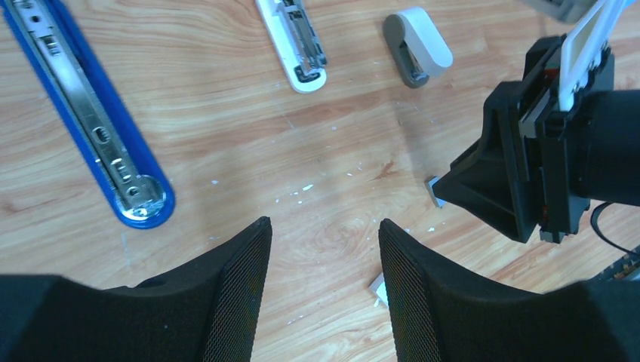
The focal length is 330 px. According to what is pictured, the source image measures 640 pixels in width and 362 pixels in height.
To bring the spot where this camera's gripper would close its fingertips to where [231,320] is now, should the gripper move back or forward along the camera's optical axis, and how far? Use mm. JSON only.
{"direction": "back", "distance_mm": 62}

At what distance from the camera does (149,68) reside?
0.22 m

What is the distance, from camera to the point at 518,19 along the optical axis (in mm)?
363

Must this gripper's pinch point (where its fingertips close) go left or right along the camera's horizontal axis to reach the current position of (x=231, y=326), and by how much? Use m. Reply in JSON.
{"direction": "left", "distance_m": 0.025}

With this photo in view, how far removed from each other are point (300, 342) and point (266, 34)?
0.790 ft

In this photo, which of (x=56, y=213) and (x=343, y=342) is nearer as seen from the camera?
(x=56, y=213)

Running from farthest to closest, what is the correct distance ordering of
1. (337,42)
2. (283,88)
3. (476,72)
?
(476,72) > (337,42) > (283,88)

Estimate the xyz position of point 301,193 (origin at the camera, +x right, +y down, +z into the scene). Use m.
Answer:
(-0.019, 0.007, 0.258)

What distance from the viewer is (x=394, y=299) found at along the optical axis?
113 mm

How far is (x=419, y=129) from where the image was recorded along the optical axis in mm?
303

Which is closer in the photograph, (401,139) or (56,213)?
(56,213)

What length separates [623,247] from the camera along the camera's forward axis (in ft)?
1.35

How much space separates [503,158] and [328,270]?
0.497 feet

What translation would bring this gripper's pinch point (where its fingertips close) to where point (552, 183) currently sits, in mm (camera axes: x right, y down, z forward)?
(114, -19, 11)

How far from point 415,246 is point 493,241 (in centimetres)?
26.7

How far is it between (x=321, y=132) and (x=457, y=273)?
0.648 feet

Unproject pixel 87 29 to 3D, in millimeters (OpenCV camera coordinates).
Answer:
(-156, -101, 210)

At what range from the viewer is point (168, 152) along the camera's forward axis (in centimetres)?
22.4

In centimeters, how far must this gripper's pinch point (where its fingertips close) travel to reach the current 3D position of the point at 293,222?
10.8

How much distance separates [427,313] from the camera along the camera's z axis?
77 mm

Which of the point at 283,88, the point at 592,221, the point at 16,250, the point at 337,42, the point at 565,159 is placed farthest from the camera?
the point at 592,221

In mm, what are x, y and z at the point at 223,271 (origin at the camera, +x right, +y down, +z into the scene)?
(-27, 23, 84)

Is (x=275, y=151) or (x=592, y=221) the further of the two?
(x=592, y=221)

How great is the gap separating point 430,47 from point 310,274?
0.21m

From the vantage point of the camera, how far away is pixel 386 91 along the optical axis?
0.959 ft

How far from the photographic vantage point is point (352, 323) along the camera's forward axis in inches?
10.52

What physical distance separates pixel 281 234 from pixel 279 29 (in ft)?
0.51
